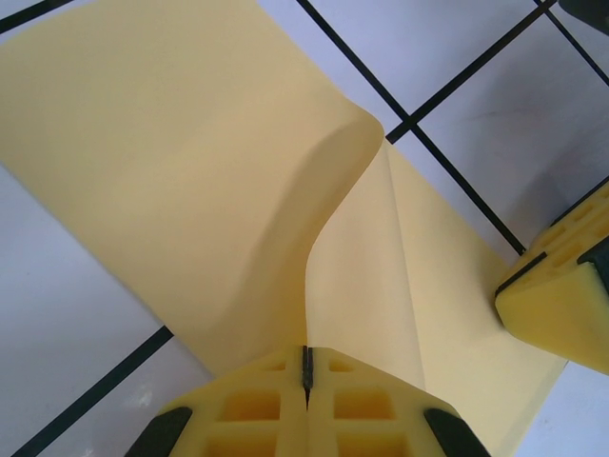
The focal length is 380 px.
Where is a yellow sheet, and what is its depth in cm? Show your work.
Location: (174, 130)
Edge pixels: (174, 332), (378, 123)
Size in the image = sqrt((378 - 174)**2 + (332 - 123)**2) = 292 px
True size ~ 9.7 cm
Depth = focal length * true size / size in the image = 380 * 9.7 / 292 = 12.6 cm
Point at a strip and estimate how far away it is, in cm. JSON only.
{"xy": [77, 409], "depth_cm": 9.5}
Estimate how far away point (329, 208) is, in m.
0.123
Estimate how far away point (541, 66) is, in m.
0.163
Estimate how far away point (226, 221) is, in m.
0.114
